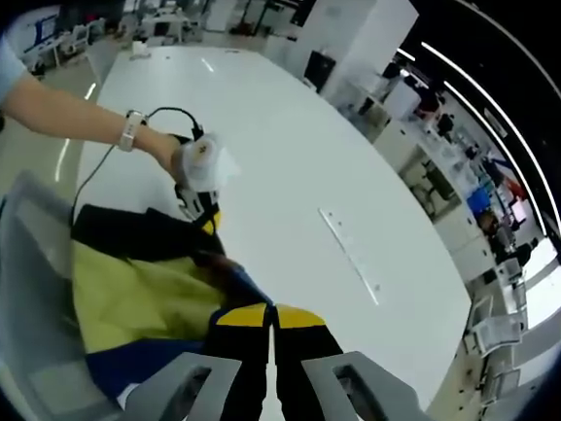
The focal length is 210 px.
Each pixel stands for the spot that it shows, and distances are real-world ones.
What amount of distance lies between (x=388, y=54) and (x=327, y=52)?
102.0cm

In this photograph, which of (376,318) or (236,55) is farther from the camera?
(236,55)

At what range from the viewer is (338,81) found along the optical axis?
7.482ft

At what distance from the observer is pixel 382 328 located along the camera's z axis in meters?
0.388

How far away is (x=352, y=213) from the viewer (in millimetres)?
573

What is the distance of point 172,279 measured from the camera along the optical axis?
0.926ft

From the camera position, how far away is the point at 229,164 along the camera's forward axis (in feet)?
0.842

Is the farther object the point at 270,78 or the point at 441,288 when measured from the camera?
the point at 270,78

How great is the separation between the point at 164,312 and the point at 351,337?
1.185 ft

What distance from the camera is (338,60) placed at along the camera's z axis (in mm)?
2063

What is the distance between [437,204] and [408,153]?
113.9 centimetres

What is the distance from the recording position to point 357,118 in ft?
8.083

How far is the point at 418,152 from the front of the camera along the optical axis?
6.432 feet

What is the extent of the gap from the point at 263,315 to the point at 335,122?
3.407 feet

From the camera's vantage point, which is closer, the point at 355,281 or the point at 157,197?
the point at 157,197

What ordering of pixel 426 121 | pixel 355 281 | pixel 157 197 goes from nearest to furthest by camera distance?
pixel 157 197
pixel 355 281
pixel 426 121

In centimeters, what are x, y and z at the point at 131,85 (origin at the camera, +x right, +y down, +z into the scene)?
(-63.1, -54.9, 58.9)

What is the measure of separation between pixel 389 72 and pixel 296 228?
4.474 m

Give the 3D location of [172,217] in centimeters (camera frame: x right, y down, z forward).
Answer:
(-21.3, 1.3, 36.8)

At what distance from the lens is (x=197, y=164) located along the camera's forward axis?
22.4 cm

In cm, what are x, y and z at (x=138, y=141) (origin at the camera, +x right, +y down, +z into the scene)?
(-19.6, -9.8, 22.5)

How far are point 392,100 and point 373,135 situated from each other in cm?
135.8

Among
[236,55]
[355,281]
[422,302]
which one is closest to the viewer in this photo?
[355,281]
